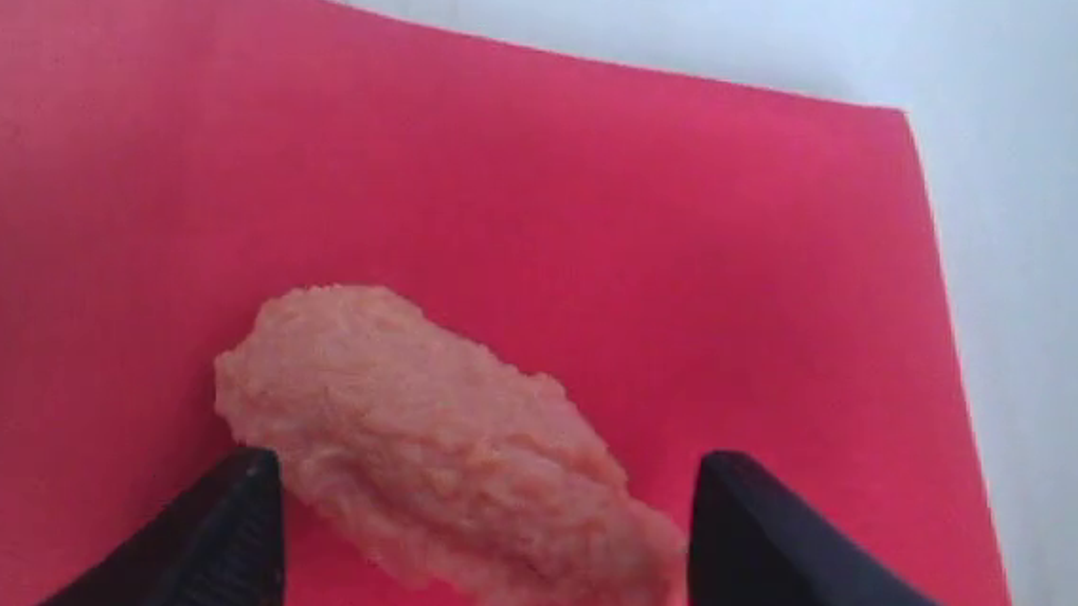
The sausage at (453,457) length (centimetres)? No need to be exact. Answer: 7
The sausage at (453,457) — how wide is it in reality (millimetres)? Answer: 33
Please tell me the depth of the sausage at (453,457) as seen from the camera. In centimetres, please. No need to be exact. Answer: 12
